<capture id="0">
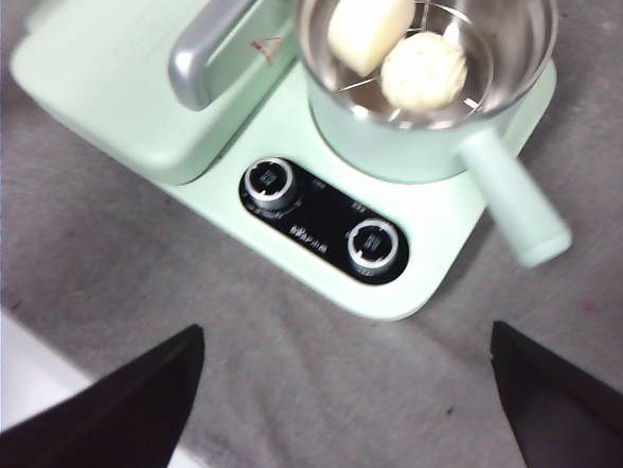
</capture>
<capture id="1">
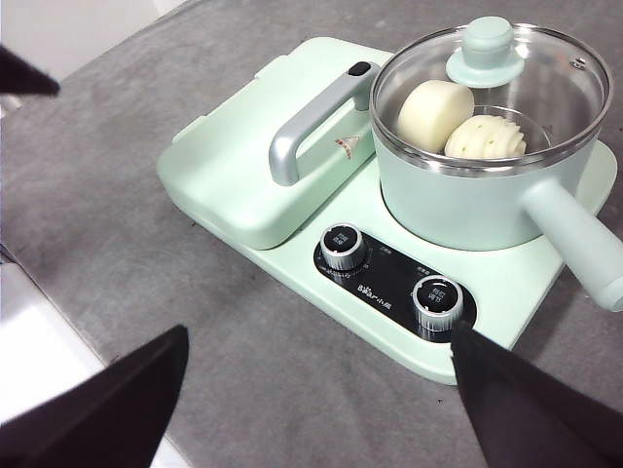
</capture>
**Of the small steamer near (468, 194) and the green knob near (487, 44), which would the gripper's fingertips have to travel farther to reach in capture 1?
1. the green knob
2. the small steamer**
1

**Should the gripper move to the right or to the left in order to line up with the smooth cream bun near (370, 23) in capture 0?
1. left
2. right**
2

